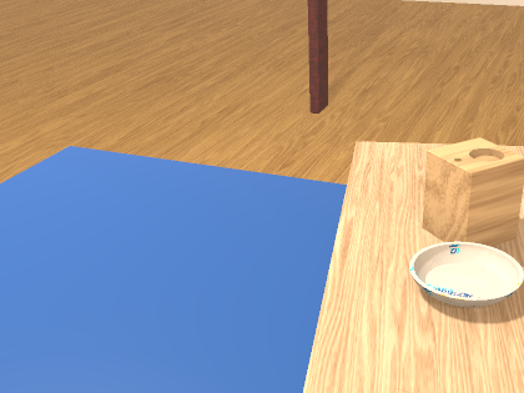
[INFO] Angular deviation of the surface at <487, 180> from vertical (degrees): 0
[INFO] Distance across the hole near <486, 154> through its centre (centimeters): 3.0
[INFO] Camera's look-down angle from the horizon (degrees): 25
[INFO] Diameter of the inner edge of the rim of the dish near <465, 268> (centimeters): 8.3
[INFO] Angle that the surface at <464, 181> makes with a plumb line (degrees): 1
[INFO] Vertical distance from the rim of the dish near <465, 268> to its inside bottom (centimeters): 1.3
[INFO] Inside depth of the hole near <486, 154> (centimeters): 0.7
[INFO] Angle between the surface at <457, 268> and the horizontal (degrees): 1
